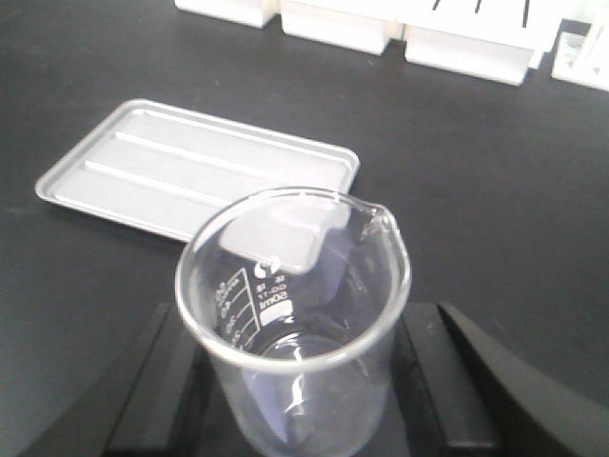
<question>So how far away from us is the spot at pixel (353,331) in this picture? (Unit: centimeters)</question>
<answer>It's roughly 13.7 centimeters from the lens.</answer>
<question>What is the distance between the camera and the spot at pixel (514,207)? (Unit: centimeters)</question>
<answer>It's about 38.7 centimeters away.</answer>
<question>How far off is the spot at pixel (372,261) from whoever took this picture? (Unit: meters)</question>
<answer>About 0.118 meters.</answer>
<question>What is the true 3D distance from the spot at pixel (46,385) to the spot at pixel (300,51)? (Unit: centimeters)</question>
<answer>Somewhere around 42.8 centimeters.</answer>
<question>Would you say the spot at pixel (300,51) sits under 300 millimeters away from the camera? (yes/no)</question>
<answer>No</answer>
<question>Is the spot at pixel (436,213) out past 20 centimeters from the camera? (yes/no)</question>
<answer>Yes</answer>
